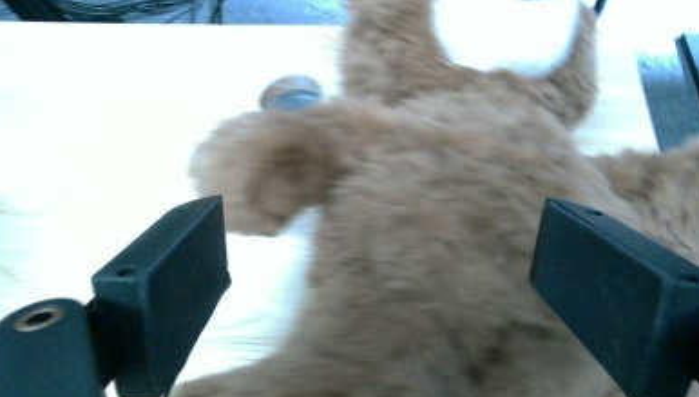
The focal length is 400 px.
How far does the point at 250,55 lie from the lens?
1.103 ft

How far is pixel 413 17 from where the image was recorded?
0.625 feet

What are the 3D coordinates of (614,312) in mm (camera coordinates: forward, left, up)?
(69, -46, -20)

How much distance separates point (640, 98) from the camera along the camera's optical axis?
0.28 meters

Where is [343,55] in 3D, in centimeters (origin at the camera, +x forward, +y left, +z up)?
(21.6, 0.4, 7.8)

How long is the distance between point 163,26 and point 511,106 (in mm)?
336

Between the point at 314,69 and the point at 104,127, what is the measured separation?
0.17 metres

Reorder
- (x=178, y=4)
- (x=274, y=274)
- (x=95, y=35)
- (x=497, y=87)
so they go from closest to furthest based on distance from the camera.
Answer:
1. (x=497, y=87)
2. (x=274, y=274)
3. (x=95, y=35)
4. (x=178, y=4)

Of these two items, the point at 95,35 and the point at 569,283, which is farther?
the point at 95,35

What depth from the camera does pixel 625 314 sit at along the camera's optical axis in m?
0.07

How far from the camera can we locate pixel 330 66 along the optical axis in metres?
0.32

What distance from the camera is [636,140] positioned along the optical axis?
258 mm

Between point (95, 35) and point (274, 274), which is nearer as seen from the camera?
point (274, 274)

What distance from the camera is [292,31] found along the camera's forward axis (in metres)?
0.35

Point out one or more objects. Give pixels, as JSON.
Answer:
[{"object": "teddy bear", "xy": [462, 229]}]

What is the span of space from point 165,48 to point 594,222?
14.86 inches

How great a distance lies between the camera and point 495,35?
182mm

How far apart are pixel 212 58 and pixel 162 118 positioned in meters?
0.07
